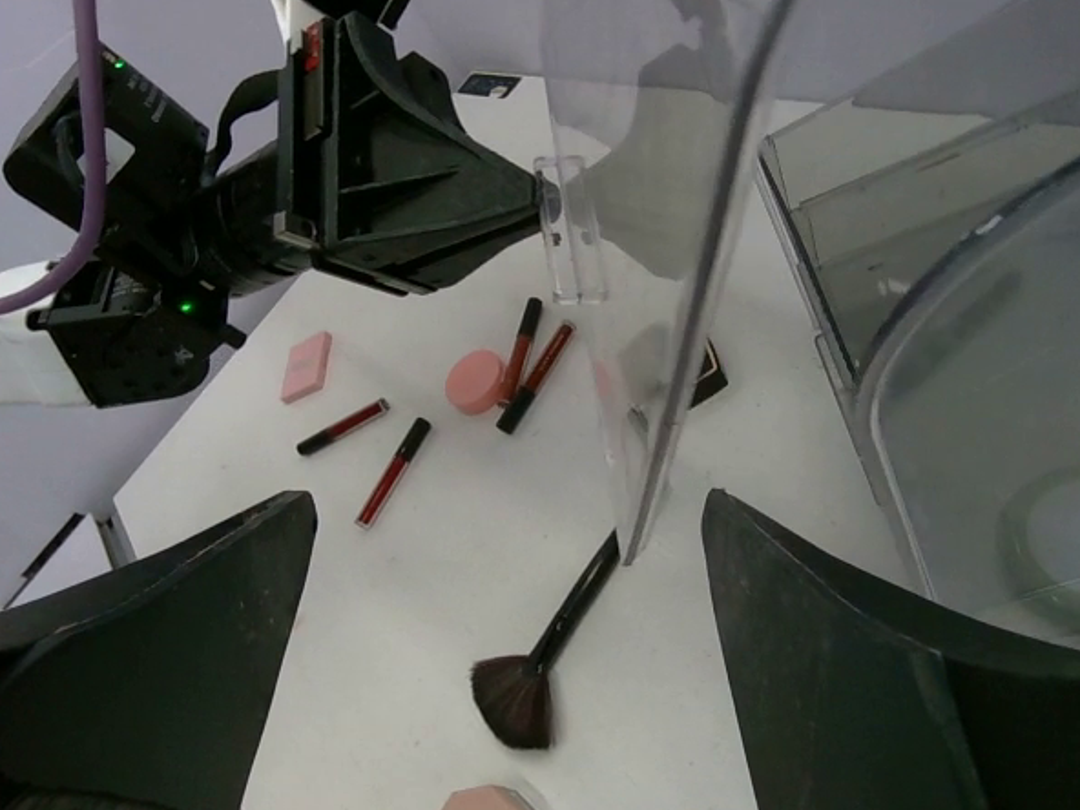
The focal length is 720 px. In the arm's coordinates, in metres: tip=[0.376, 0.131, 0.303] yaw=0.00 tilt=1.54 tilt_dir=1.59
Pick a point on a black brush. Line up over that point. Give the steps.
Black brush: pixel (511, 686)
Where the gripper would land: (806, 770)
Error right in the image ≈ -0.163 m
Error up in the image ≈ 0.062 m
Image right, in the arm's axes = (cos(yaw), sin(yaw)) = (cos(0.00), sin(0.00)) = (1.000, 0.000)
Image up, in the arm's axes = (-sin(yaw), cos(yaw)) = (0.000, 1.000)
Move = error right × image right + error up × image up = -0.163 × (1.000, 0.000) + 0.062 × (0.000, 1.000) = (-0.163, 0.062) m
New position = tip + move = (0.376, 0.131) + (-0.163, 0.062) = (0.213, 0.193) m
Length of the move = √((-0.163)² + 0.062²) = 0.174 m
Lined up to begin with (within 0.02 m)? 0.174 ≥ 0.02, so no
